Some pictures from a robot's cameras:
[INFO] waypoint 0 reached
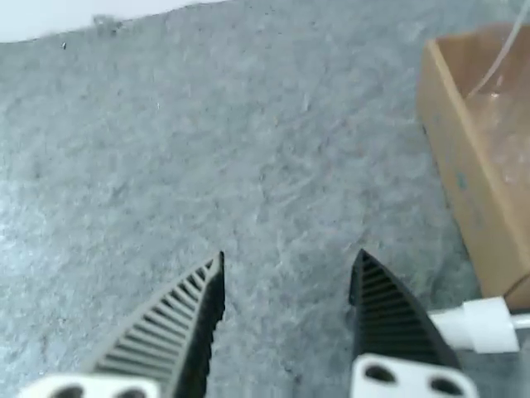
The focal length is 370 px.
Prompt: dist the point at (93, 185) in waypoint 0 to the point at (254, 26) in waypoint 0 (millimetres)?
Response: Around 247 mm.

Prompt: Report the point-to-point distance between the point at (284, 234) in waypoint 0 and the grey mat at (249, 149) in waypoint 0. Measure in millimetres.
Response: Close to 90 mm.

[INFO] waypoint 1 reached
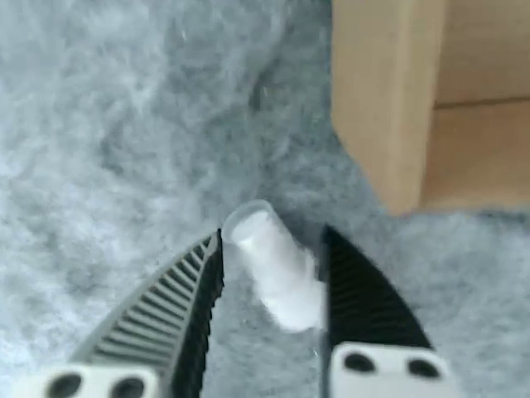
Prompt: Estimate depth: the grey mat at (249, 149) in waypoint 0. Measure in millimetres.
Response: 307 mm, roughly.

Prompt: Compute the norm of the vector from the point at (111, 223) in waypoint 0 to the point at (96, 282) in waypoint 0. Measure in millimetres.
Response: Somewhere around 48 mm.

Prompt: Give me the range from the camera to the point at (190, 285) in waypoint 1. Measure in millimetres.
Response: Approximately 104 mm.

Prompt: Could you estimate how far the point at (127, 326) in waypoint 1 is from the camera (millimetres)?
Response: Roughly 89 mm.

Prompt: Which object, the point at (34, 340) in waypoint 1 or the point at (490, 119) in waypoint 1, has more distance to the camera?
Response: The point at (34, 340) in waypoint 1, it's more distant.

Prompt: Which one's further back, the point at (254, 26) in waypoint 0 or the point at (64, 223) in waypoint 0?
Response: The point at (254, 26) in waypoint 0 is more distant.

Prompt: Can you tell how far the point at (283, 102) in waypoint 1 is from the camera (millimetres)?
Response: It's roughly 113 mm from the lens.

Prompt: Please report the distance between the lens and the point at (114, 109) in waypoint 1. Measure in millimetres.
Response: Close to 114 mm.

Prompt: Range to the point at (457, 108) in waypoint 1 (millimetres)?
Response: Estimated at 108 mm.

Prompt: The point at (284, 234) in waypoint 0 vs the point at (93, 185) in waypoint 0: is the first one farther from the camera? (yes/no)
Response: No

